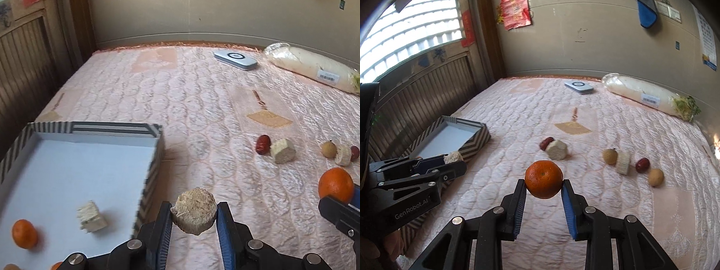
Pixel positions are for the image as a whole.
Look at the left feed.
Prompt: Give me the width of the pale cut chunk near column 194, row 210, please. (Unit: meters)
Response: 0.026 m

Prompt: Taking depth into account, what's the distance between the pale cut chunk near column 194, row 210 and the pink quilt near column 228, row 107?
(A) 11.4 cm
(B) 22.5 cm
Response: B

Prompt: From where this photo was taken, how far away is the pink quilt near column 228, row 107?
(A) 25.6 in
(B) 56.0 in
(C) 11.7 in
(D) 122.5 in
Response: C

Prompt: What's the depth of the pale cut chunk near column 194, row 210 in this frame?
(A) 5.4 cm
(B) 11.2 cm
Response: B

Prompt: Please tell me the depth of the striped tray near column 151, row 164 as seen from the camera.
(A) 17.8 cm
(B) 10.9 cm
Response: A

